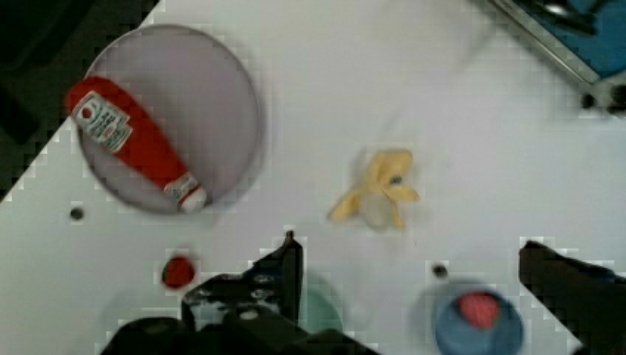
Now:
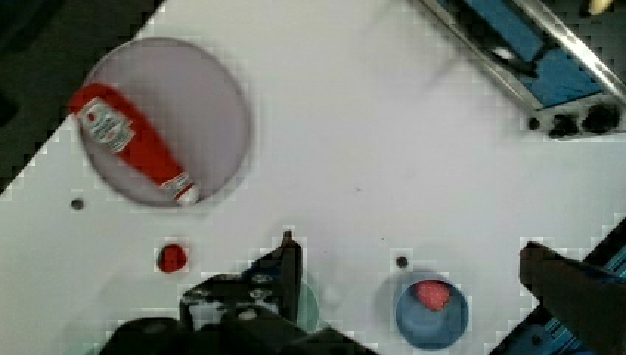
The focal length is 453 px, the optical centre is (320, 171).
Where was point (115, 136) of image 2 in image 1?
moved
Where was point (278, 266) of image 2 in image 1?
on the gripper
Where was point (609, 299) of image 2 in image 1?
on the gripper
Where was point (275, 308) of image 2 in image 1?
on the gripper
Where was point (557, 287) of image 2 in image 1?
on the gripper
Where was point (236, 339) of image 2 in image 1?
on the gripper
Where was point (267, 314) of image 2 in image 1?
on the gripper
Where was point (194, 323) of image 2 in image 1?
on the gripper
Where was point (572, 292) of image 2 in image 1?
on the gripper
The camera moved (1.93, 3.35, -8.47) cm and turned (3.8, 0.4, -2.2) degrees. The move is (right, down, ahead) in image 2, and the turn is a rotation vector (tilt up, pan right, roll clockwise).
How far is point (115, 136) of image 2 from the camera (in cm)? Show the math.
In image 1: it moved, so can't triangulate
Depth by eye ≈ 54.5 cm
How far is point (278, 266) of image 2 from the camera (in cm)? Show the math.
In image 1: it moves with the camera, so can't triangulate
Depth by eye ≈ 13.1 cm
